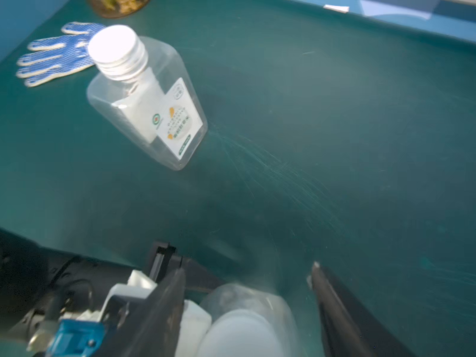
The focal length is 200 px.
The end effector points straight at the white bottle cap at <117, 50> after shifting 111 mm to the left and 95 mm up.
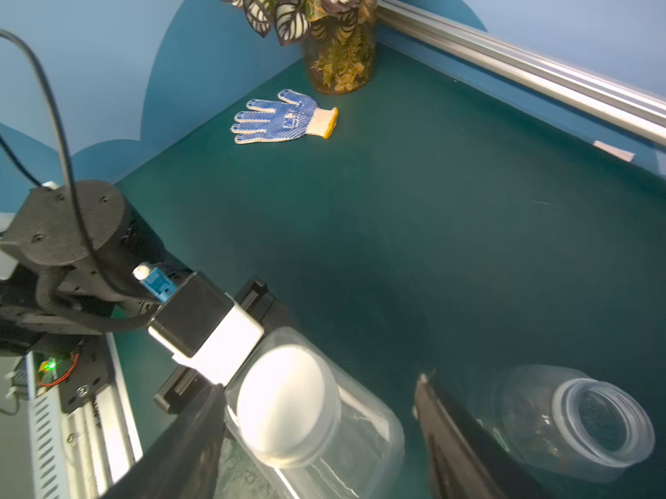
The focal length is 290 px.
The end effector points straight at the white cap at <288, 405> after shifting 11 mm to the left and 8 mm down.
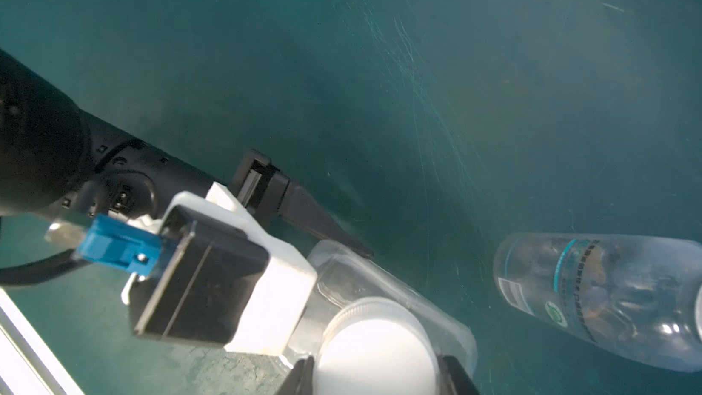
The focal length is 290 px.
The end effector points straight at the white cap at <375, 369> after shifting 2 mm to the right and 11 mm up.
